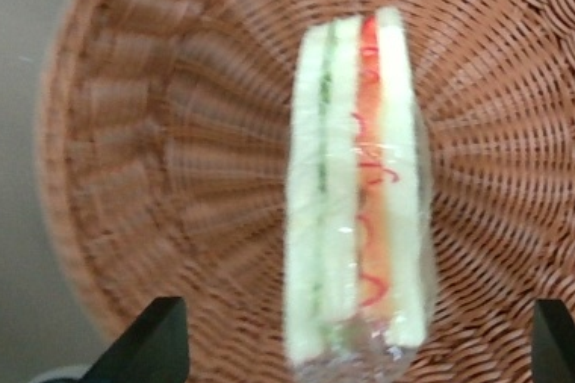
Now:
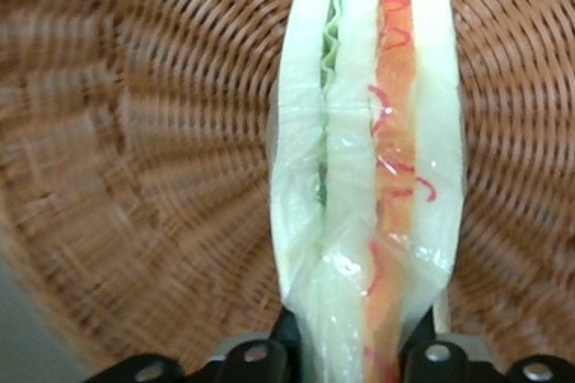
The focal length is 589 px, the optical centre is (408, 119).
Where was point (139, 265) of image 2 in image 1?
[185, 287]
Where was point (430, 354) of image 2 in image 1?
on the gripper
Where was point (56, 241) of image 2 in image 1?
[117, 270]
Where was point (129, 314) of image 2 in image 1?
hidden
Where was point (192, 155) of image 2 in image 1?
[229, 194]
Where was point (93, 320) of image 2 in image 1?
hidden
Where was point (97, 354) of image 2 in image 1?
hidden
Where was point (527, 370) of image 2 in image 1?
on the gripper
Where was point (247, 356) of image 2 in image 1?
on the gripper
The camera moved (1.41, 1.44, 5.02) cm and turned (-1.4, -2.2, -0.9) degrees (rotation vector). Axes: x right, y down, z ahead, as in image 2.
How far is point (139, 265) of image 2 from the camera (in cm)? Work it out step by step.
Match in image 1: (185, 287)
Lens distortion: small
Corrected for the turn = (185, 287) rotated by (1.4, 2.2, 0.9) degrees = (209, 266)
Shift in x = 209 - 139 = 70 px
Pixels from centre = 209 - 408 = -199 px
Depth = (focal length * move right - pixels from centre * move ahead) / shift = (589 * 1.41 - (-199) * 5.02) / 70 = (830.49 - (-998.98)) / 70 = 1829.47 / 70 = 26.1 cm
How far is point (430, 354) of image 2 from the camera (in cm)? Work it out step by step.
Match in image 1: it moves with the camera, so can't triangulate
Depth by eye: about 11.7 cm
